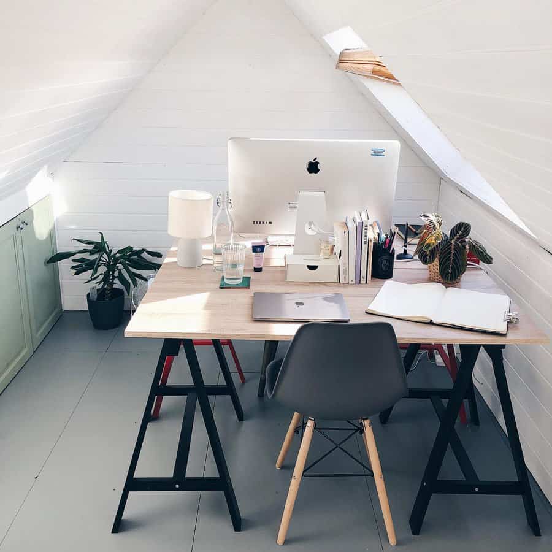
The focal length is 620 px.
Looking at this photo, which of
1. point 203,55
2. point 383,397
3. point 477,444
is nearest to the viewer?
point 383,397

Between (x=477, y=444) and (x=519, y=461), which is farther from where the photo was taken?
(x=477, y=444)

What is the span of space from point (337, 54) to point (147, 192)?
1.56 m

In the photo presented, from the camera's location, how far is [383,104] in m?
3.63

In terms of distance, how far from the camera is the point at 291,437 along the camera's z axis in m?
2.69

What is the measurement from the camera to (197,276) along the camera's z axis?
2.68m

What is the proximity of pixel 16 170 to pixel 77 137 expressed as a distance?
899 mm

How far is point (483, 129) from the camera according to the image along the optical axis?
1.73m

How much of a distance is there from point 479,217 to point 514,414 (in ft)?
3.60

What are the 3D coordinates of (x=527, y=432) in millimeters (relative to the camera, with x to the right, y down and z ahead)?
(1153, 715, 2848)

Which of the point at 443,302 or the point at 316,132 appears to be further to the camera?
the point at 316,132

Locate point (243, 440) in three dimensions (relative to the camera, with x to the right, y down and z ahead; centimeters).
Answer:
(-16, 80, 300)

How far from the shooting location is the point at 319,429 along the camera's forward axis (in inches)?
112

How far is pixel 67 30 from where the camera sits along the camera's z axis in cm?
151

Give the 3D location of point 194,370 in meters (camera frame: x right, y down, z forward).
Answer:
(-0.31, 0.36, 2.38)

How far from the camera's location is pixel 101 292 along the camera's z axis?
4.15m

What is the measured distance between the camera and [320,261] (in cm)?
267

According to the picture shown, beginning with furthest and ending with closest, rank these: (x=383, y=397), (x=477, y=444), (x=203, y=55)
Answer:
(x=203, y=55) → (x=477, y=444) → (x=383, y=397)

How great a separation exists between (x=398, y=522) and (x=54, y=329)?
8.72ft

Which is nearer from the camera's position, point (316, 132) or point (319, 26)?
point (319, 26)

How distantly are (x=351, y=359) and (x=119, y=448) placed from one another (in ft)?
4.62

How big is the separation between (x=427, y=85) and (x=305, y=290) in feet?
3.25

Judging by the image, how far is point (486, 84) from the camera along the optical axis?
1.33 m
